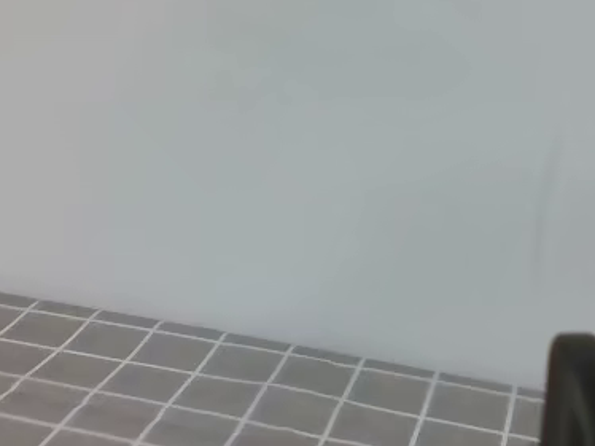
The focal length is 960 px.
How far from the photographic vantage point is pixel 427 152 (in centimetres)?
57.6

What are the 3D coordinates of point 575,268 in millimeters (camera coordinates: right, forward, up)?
(164, 573, -27)

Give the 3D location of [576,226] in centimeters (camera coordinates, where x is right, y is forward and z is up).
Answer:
(16.2, 56.4, -0.2)

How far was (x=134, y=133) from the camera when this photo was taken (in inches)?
25.09

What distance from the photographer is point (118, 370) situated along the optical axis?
0.62 metres

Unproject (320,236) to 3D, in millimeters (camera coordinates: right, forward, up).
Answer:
(15, 621, -9)

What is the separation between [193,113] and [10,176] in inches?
6.07

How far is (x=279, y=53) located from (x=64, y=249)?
22.4cm

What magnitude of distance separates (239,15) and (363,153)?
0.11 m

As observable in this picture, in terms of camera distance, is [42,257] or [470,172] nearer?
[470,172]

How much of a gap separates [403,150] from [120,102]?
0.19 metres

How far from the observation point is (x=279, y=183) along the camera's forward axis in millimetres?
616

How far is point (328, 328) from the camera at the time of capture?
25.36 inches

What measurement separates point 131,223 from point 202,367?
0.374ft

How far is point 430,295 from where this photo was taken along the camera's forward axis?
2.003 ft

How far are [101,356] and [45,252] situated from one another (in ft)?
0.34

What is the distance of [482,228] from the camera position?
583 mm

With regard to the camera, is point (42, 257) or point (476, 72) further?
point (42, 257)

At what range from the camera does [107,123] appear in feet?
2.10

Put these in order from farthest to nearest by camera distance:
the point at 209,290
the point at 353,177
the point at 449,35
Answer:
1. the point at 209,290
2. the point at 353,177
3. the point at 449,35

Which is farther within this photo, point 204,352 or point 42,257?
point 42,257

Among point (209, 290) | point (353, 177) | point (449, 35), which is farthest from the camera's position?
point (209, 290)

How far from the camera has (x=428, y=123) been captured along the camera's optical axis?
569 mm
